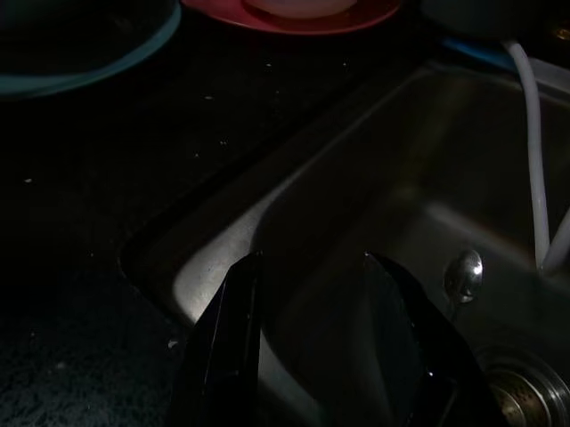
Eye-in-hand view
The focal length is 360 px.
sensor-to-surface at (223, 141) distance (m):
0.219
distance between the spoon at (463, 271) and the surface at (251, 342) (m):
0.426
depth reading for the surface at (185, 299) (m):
0.174
